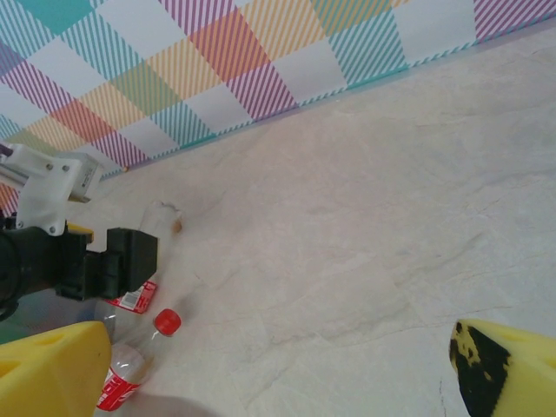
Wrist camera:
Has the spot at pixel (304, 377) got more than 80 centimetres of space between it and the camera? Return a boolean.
False
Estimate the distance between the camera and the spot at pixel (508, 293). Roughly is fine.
29 centimetres
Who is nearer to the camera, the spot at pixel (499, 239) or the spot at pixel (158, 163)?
The spot at pixel (499, 239)
